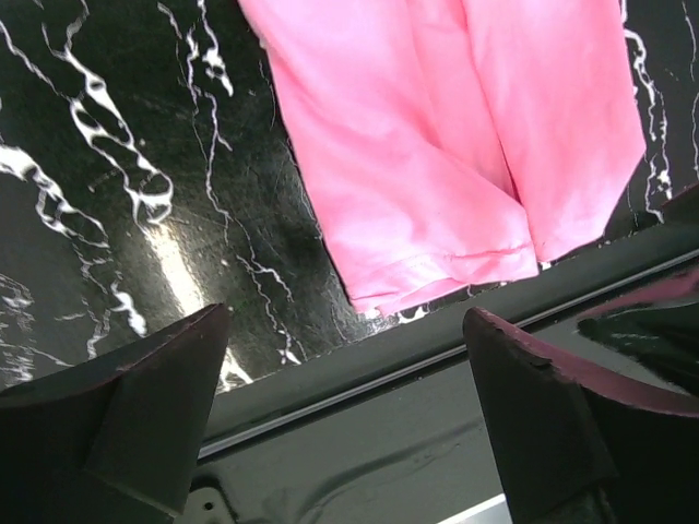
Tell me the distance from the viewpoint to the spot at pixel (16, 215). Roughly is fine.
9 in
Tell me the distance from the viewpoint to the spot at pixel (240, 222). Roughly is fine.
10 in
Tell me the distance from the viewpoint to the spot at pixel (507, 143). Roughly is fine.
11 in
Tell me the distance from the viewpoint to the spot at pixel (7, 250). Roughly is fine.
9 in
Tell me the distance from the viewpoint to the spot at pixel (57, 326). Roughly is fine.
10 in
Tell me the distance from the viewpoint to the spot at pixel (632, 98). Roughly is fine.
11 in
